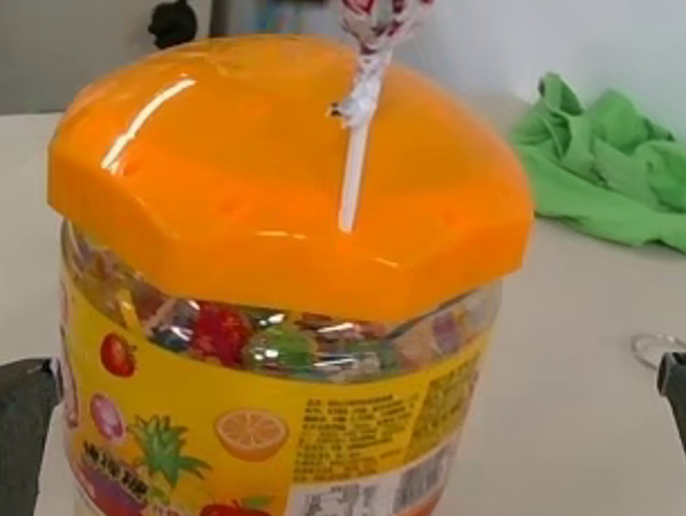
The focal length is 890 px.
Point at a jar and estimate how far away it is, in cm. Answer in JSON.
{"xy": [272, 366], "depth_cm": 23.3}
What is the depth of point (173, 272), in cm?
21.8
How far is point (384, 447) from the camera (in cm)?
26.0
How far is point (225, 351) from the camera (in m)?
0.232
